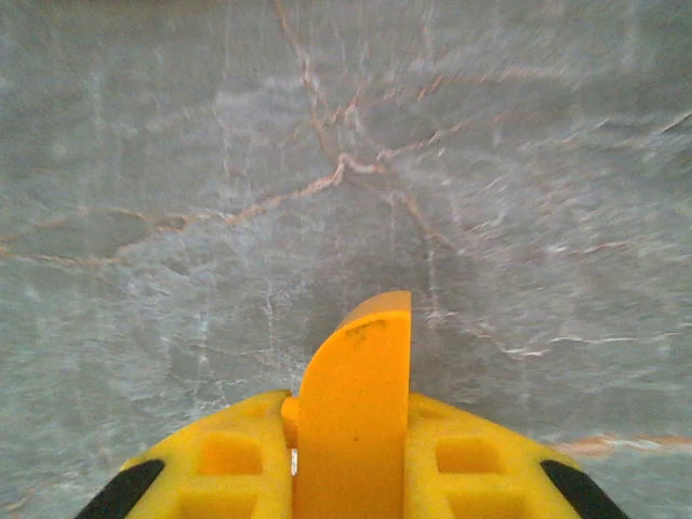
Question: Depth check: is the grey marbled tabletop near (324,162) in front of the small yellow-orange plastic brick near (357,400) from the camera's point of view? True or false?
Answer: False

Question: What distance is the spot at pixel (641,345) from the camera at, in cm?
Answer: About 11.8 cm.

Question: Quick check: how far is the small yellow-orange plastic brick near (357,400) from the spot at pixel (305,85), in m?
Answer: 0.099 m or so.

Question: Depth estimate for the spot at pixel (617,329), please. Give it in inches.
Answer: 4.7 in or so.

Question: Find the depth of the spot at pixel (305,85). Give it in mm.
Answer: It's 131 mm away.

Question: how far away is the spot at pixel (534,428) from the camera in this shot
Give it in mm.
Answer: 120 mm.

